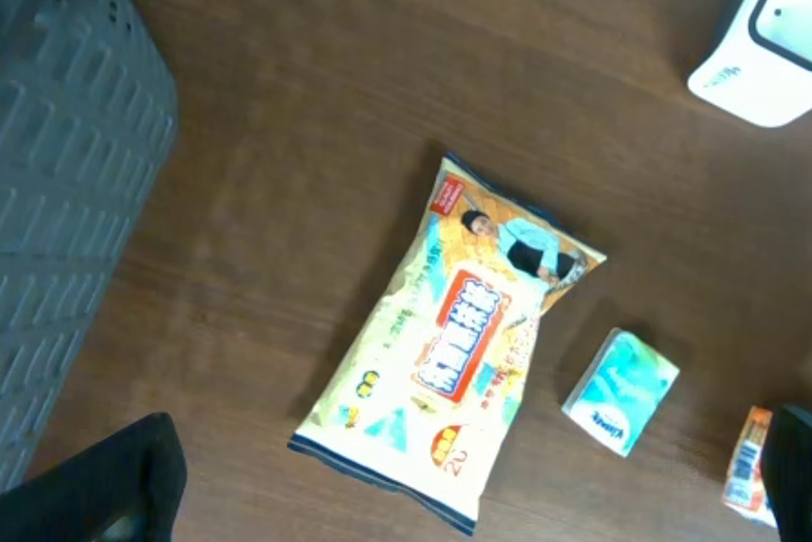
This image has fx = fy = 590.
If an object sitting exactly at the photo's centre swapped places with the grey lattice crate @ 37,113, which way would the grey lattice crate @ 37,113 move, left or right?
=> Right
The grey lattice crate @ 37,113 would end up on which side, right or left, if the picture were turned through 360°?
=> Left
